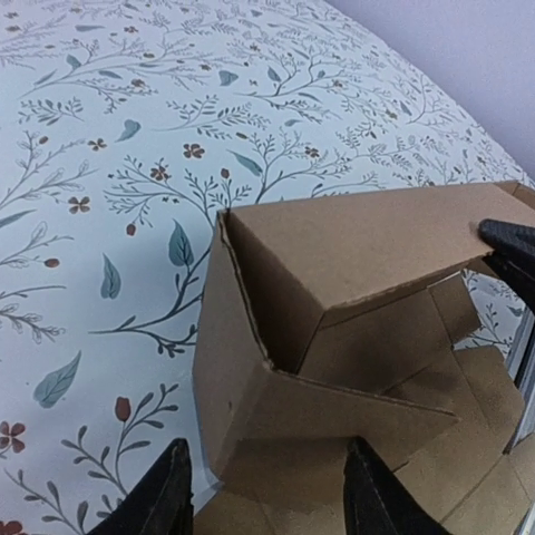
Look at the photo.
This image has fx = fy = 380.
<question>Give the horizontal offset in the image from the fingertips to the box at (337, 309).</question>
<answer>right 16 millimeters</answer>
<question>What is the projected distance from the fingertips to the box at (337, 309) along the approach direction?</question>
<answer>12 millimeters</answer>
